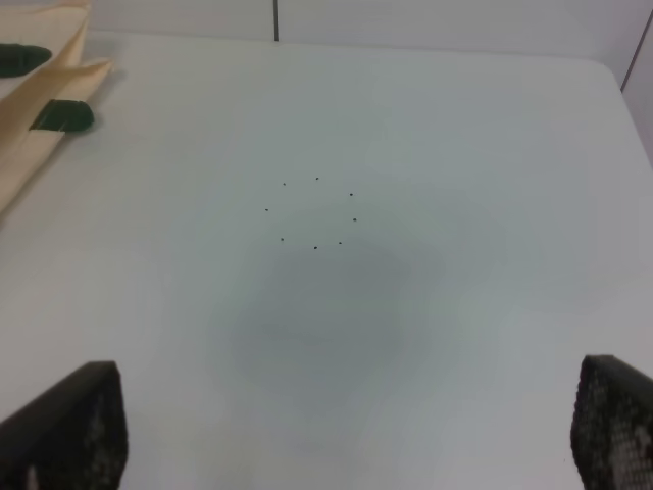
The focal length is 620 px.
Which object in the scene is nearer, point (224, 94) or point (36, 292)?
point (36, 292)

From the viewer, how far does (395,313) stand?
1.337 feet

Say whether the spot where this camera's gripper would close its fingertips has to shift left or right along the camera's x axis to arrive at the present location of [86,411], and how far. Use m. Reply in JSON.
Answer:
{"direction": "left", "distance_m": 0.042}

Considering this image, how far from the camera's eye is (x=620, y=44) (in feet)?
2.055

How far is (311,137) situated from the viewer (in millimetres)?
539

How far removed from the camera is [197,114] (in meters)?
0.564

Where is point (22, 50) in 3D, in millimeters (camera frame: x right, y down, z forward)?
(-279, -178, 572)

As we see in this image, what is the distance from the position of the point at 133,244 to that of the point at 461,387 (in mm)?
251

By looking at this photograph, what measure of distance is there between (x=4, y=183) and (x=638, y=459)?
48.3 centimetres

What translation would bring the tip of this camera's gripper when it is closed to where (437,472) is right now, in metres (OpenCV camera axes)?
(0.055, 0.091, 0.214)

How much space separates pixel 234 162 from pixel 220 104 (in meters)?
0.086

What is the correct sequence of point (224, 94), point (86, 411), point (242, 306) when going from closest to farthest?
point (86, 411)
point (242, 306)
point (224, 94)

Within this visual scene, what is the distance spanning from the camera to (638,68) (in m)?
0.634

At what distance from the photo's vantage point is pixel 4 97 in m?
0.503

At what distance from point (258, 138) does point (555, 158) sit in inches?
9.91

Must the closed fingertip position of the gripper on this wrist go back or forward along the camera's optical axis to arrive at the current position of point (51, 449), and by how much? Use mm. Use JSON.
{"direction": "back", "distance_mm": 28}

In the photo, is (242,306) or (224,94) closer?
(242,306)

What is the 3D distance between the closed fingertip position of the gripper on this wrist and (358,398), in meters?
0.251

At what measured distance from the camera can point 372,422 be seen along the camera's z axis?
0.354 m

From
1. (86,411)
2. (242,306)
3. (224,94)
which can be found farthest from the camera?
(224,94)

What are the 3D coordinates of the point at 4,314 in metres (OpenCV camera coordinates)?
(-0.211, 0.045, 0.409)

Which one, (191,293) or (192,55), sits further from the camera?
(192,55)

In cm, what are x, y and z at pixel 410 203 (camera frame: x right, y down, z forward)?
(6.4, -3.3, 48.3)

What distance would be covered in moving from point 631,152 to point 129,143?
42.6 centimetres

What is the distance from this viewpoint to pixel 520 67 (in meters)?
0.612

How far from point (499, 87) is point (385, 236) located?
0.748 ft

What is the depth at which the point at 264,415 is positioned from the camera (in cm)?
35.6
